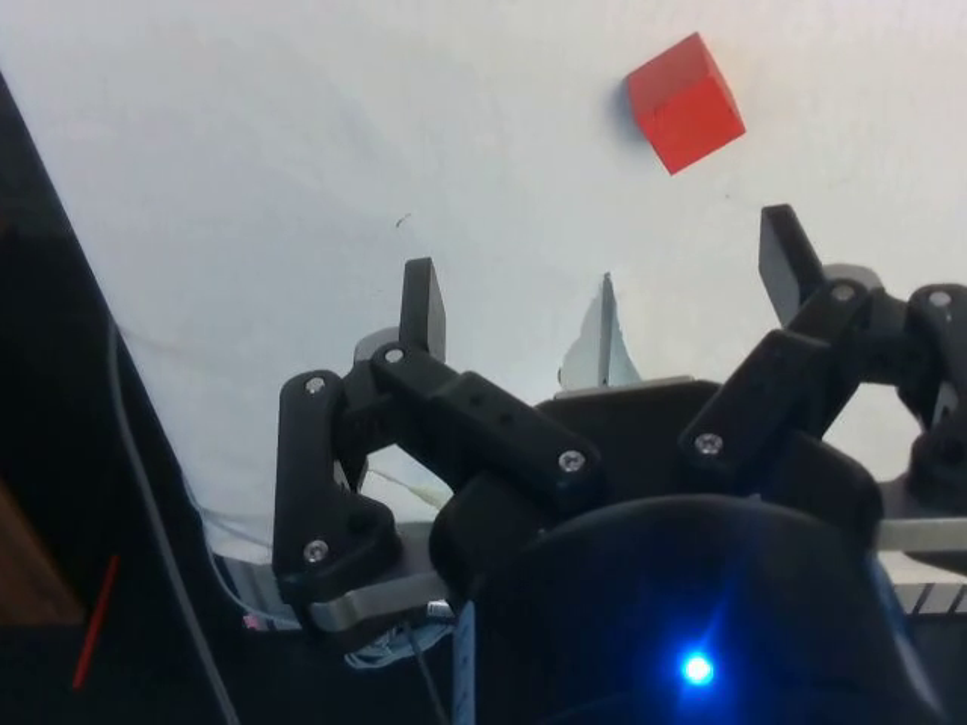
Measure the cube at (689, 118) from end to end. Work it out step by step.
Real size ≈ 6.8 cm
Edges: (654, 57), (709, 153)
Size in the image = √((709 − 654)² + (153 − 57)²) = 111 px
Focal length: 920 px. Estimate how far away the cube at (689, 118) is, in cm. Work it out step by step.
Distance from the camera = focal length × real size / size in the image = 920 × 6.8 / 111 = 56.4 cm
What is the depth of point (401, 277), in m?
0.692
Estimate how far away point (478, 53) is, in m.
0.561
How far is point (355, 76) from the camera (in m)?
0.571
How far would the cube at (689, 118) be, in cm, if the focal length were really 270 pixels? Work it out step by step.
Distance from the camera = focal length × real size / size in the image = 270 × 6.8 / 111 = 16.5 cm
